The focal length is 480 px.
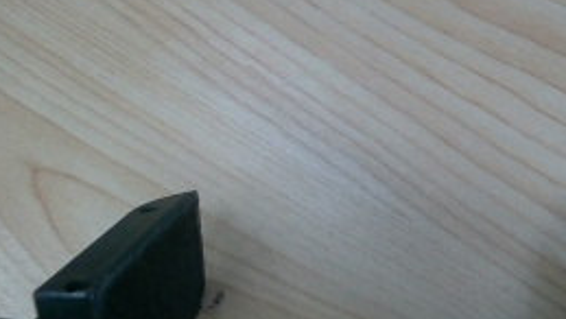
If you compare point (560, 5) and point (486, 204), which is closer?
point (486, 204)

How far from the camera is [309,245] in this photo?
107 mm

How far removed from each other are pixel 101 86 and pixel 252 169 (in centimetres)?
5.1

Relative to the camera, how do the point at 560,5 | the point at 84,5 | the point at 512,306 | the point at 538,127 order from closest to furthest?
the point at 512,306, the point at 538,127, the point at 560,5, the point at 84,5

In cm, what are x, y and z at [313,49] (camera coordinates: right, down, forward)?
(0.9, -3.1, 13.7)

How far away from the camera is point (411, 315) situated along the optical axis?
95 mm

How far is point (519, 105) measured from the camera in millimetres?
119

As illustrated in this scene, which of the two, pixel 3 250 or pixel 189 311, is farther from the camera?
pixel 3 250

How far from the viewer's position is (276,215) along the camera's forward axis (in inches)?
4.39

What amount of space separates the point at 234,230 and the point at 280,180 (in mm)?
16

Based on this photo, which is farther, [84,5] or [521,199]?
[84,5]

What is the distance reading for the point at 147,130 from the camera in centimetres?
12.9

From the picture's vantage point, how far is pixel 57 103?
13.7cm

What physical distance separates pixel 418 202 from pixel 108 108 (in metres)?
0.085

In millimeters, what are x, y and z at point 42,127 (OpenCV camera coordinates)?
(-62, -8, 134)

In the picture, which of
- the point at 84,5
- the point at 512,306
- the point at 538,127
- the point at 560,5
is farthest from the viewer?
the point at 84,5

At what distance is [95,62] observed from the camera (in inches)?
5.67

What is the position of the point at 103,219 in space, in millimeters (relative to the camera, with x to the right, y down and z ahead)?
(-41, 14, 117)

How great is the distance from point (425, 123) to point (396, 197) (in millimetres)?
23

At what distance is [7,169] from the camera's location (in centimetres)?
12.8

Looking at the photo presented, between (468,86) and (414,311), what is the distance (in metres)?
0.063

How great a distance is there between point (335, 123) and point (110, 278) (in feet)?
0.241

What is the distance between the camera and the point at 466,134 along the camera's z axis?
0.382 feet
